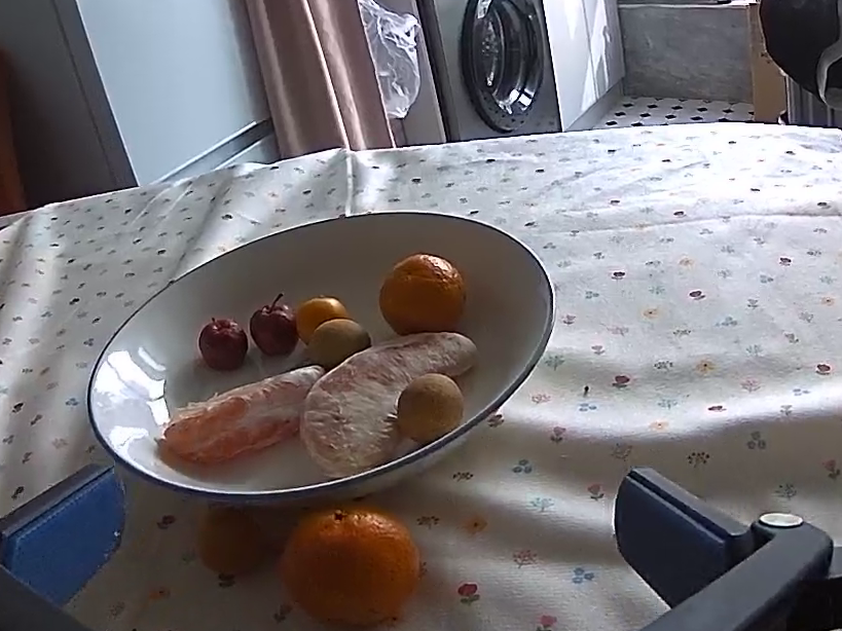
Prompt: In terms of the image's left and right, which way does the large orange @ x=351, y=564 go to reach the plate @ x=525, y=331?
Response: right

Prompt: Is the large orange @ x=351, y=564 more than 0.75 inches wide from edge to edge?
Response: yes

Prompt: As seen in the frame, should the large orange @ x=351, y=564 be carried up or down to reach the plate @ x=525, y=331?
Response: up

